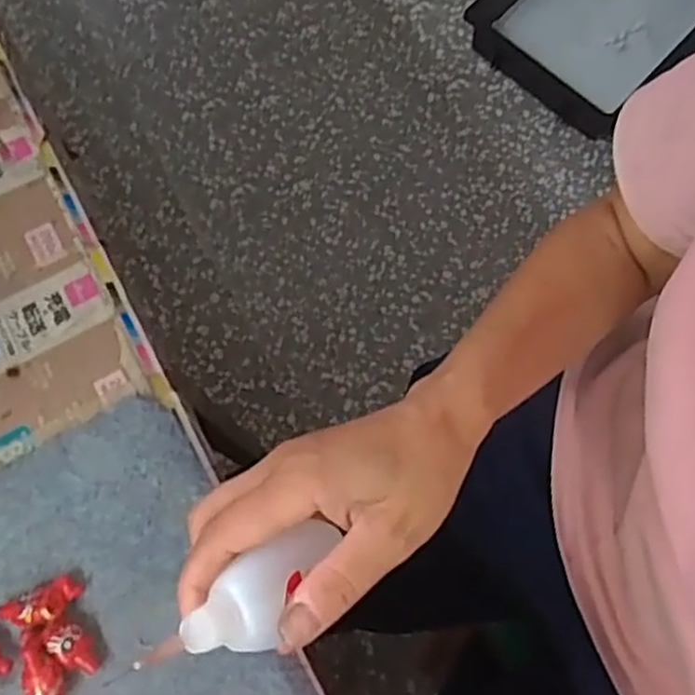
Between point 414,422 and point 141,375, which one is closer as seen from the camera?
point 414,422

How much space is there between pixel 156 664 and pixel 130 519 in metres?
0.067

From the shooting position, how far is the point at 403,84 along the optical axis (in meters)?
1.213

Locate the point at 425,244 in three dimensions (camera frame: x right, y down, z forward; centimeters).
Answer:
(12.2, -16.2, 115.4)

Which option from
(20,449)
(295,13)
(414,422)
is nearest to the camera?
(414,422)

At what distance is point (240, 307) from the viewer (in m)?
1.129

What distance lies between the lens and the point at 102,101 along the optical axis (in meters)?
1.221

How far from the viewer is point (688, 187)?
35.0 centimetres

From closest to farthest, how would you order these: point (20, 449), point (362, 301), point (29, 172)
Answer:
point (20, 449)
point (29, 172)
point (362, 301)

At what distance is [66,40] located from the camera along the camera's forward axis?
1247 millimetres

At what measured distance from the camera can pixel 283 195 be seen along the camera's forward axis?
3.854ft

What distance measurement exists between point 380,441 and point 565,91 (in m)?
1.018

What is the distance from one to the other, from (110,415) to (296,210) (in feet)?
2.722

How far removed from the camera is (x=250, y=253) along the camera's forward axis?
115.4 centimetres

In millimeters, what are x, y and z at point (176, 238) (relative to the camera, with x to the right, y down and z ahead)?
(-267, -172, 1154)

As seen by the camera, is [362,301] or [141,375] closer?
[141,375]

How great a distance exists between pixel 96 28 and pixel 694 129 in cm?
117.5

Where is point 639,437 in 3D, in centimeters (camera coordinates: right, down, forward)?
(17.3, 5.3, 43.9)

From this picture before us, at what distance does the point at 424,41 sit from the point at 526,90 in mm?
194

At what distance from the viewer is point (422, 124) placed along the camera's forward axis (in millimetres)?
1199

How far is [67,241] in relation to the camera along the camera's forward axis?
0.406 meters

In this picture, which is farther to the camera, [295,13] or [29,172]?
[295,13]

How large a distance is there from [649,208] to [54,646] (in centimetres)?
35.5
